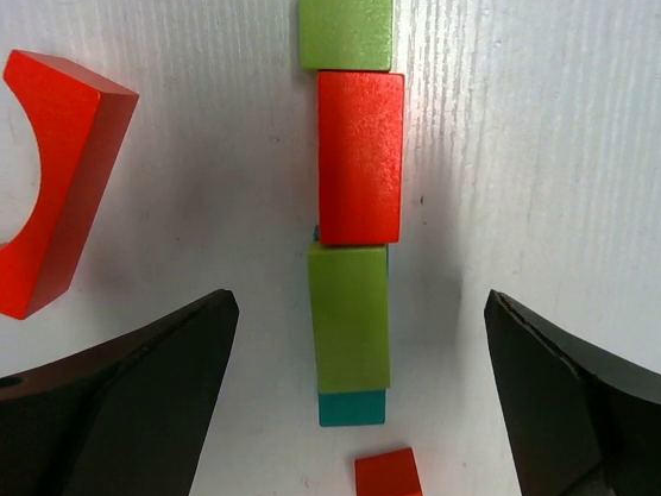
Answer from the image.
Query: Considering only the image's vertical axis, to reach the teal block near (346, 409), which way does the red block near (359, 104) need to move?
Result: Down.
Query: In this photo, which way must the green wooden cube near (346, 5) travel vertically to reach the teal block near (346, 409): up or down?
Result: Down.
